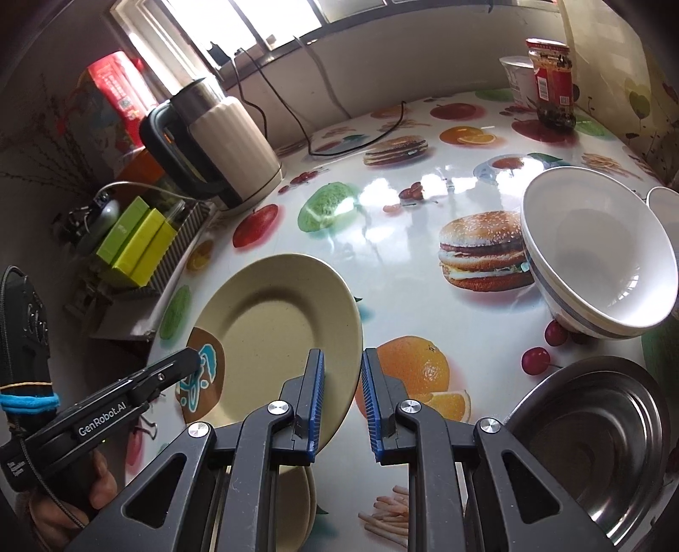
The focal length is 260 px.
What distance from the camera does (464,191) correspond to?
22.7 centimetres

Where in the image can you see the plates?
(297, 510)

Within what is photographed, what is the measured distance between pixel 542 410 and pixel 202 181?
1.383 feet

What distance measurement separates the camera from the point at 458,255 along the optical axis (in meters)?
0.193

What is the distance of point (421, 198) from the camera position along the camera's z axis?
0.807ft

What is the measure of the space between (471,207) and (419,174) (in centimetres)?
8.5

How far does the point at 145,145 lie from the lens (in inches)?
9.15

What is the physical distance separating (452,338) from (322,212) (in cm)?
21.0

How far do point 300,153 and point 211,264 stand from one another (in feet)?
0.911

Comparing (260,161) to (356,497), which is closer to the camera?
(356,497)

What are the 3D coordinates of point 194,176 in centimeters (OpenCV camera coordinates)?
(-20.0, -15.5, 29.5)

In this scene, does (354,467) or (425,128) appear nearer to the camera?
(354,467)

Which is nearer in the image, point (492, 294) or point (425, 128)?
point (492, 294)

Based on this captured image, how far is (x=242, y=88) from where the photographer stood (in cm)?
43.8

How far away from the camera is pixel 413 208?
0.243 meters

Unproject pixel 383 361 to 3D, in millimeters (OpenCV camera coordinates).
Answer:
(31, 51, 173)

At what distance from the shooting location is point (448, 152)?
0.273m

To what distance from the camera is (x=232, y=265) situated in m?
0.324
